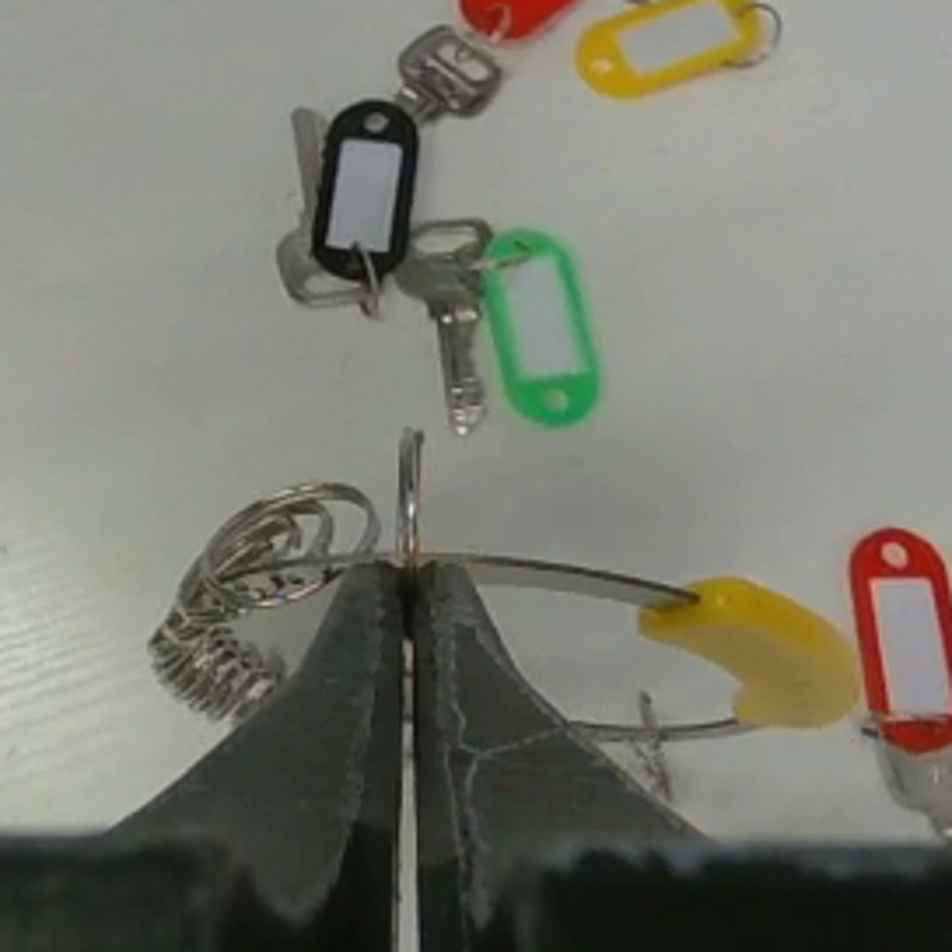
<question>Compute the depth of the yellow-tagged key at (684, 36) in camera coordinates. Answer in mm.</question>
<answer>340 millimeters</answer>
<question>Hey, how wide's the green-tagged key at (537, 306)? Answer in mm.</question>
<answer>21 millimeters</answer>
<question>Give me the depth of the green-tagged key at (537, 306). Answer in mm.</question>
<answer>315 millimeters</answer>
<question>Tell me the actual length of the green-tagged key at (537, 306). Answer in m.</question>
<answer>0.047 meters</answer>
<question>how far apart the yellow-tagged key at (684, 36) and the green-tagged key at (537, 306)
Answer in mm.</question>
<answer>84 millimeters</answer>
